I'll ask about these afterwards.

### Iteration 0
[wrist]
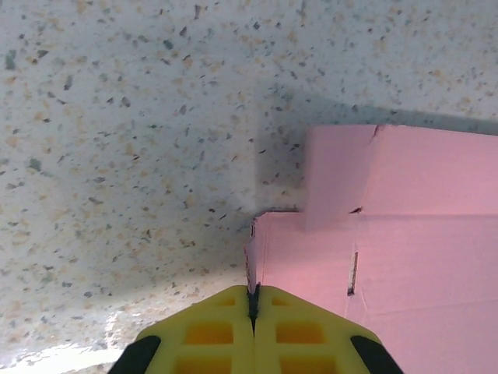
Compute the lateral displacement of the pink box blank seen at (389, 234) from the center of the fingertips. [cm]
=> Right by 6.2 cm
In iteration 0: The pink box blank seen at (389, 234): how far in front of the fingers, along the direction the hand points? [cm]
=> About 4.8 cm

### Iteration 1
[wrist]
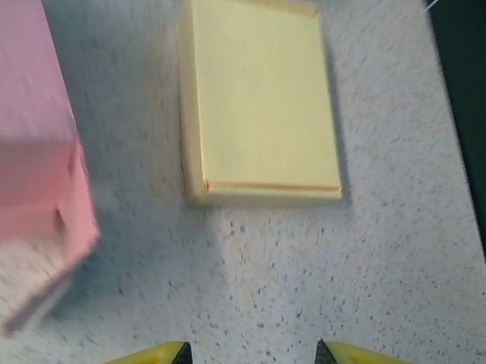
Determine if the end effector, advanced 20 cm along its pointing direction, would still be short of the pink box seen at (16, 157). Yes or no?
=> No

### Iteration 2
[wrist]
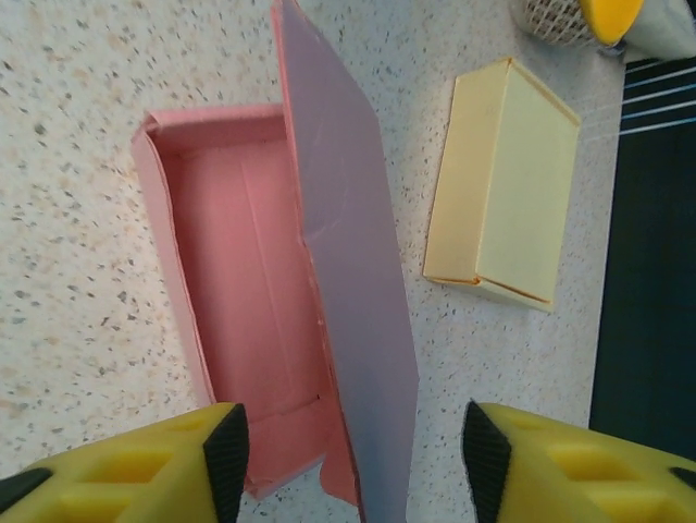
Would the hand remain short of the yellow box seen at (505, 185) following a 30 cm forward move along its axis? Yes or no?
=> No
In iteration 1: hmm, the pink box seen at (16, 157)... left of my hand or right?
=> Left
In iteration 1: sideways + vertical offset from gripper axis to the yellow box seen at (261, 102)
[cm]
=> Right by 0.7 cm / up by 3.8 cm
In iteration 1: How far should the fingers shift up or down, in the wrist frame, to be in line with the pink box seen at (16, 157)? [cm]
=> Up by 3.4 cm
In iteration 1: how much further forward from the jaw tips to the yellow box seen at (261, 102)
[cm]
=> About 19.2 cm
